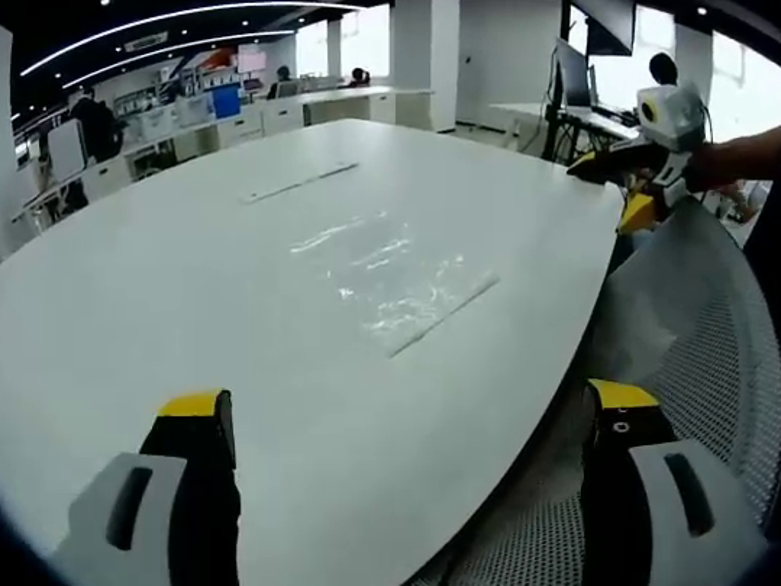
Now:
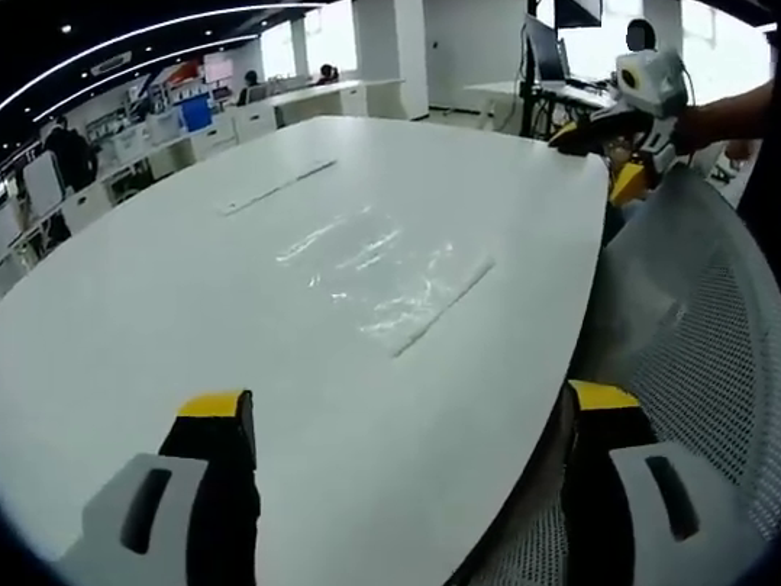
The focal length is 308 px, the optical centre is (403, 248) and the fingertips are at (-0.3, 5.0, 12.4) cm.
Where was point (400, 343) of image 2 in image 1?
[399, 343]
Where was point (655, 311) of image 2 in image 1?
[654, 347]
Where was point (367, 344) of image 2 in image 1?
[367, 342]
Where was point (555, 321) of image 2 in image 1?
[555, 339]
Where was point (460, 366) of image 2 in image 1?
[457, 371]
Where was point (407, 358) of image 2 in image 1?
[405, 359]
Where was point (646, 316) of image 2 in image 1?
[645, 351]
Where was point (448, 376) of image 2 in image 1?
[445, 379]
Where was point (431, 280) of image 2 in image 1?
[437, 288]
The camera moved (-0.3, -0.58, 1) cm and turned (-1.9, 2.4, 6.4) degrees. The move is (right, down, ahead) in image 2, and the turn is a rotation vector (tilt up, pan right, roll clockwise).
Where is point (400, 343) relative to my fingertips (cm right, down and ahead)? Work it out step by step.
Match in image 1: (399, 343)
Lens distortion: small
With the camera's turn undone = (399, 343) rotated by (1.9, -2.4, -6.4) degrees = (396, 333)
Shift in y = 333 - 343 = -10 px
Pixels from centre = 333 - 248 = 85 px
Depth = (focal length * move down - pixels from centre * move ahead) / shift = (308 * (-0.58) - 85 * 1) / (-10) = (-178.64 - 85) / (-10) = -263.64 / (-10) = 26.4 cm
Right of the camera: about -0.3 cm
Down from the camera: about 8.4 cm
From the fingertips = (right, down, depth) - fingertips = (-0.3, 8.4, 26.4) - (-0.3, 5.0, 12.4) = (0.0, 3.4, 14.0) cm
Is that point where the fingertips would close? no
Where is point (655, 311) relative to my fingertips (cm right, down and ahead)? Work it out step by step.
Match in image 1: (654, 347)
Lens distortion: too large to triangulate
Depth: about 19.6 cm
Right of the camera: about 22.0 cm
Down from the camera: about 5.4 cm
From the fingertips = (right, down, depth) - fingertips = (22.0, 5.4, 19.6) - (-0.3, 5.0, 12.4) = (22.3, 0.4, 7.2) cm
Is that point where the fingertips would close? no
